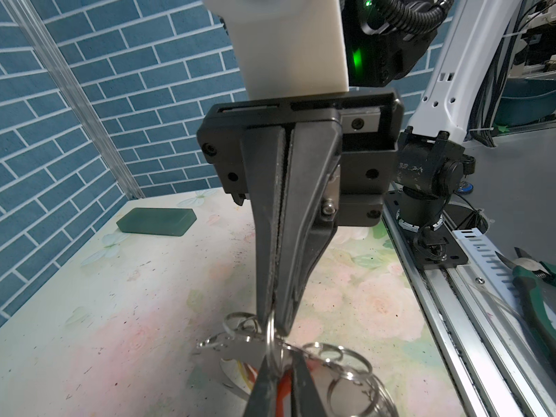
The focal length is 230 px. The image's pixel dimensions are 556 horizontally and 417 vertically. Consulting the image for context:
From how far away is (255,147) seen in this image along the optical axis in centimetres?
10.8

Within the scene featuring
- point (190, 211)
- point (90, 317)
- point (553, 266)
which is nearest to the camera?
point (553, 266)

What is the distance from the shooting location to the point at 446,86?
29.0 cm

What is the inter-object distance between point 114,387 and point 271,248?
34.9 cm

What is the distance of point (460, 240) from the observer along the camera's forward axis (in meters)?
0.36

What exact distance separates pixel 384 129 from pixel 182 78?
0.63 metres

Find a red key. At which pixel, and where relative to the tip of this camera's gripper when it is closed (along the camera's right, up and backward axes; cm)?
(283, 387), offset (0.1, 0.0, 1.3)

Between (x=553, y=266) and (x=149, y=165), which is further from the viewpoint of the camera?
(x=149, y=165)

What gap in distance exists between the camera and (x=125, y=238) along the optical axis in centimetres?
56.6

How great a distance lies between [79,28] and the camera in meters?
0.57

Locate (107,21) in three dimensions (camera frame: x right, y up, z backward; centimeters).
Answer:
(-37.5, 38.4, -55.6)

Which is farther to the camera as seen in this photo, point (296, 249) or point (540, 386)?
point (540, 386)

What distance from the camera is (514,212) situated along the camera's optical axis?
0.39m

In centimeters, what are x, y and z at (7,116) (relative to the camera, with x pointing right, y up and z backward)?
(-55.1, 17.6, -50.2)

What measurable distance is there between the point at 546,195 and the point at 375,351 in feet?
1.38

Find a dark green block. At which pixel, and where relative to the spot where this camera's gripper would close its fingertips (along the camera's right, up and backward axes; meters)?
(156, 221), offset (-0.285, 0.029, -0.461)

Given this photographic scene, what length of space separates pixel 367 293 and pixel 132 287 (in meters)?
0.41

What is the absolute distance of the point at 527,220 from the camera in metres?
0.37

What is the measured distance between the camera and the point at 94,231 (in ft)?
2.10
